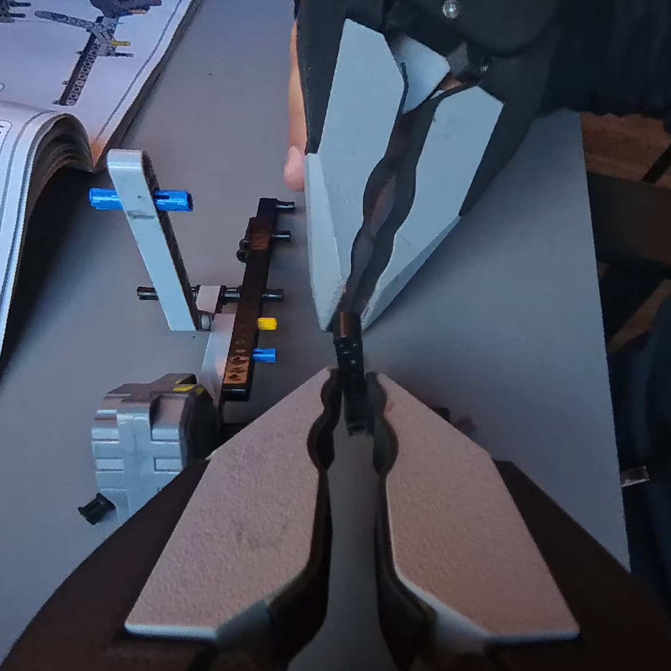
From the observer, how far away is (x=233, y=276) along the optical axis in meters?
0.213

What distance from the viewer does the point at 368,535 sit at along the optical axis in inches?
6.00

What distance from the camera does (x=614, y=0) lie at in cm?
29.3

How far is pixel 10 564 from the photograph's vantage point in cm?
13.5

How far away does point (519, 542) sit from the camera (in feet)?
0.232

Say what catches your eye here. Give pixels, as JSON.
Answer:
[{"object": "loose black connector", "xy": [96, 509]}]

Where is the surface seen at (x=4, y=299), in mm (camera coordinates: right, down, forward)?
(-118, -9, 176)

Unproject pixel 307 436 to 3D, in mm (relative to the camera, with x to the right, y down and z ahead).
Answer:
(-6, 24, 100)

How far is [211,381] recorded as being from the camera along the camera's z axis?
0.500 feet

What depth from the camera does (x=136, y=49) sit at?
11.50 inches

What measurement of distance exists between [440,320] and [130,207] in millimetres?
136

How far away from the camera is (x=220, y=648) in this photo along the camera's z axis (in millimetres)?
57
